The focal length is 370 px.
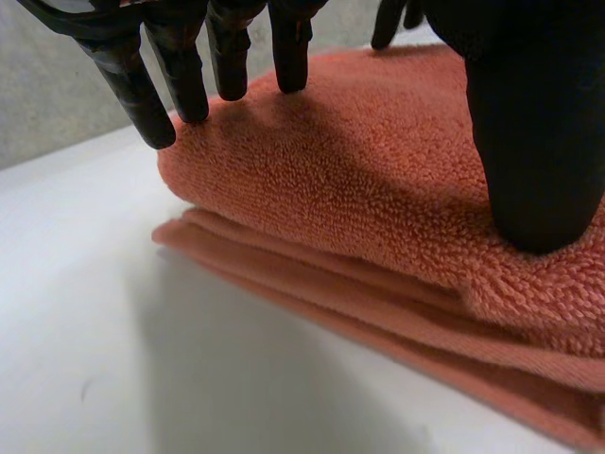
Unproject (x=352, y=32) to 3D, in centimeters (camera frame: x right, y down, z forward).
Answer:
(9.7, -39.2, 73.2)

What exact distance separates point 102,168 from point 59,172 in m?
0.072

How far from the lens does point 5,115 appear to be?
49.3cm

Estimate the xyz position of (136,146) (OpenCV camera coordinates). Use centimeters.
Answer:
(-20.3, -10.2, 45.0)

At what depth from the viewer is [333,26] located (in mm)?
707

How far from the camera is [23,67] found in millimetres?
486

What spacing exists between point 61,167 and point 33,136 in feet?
0.427

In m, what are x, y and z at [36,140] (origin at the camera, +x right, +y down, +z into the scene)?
(-0.378, -0.127, 0.520)

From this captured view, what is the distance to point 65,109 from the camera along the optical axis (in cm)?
52.6

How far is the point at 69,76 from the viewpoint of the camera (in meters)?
0.515

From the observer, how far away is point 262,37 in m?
0.641

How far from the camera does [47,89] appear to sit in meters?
0.507

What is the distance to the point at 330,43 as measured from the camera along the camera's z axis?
716 mm

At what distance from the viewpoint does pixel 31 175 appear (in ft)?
1.451
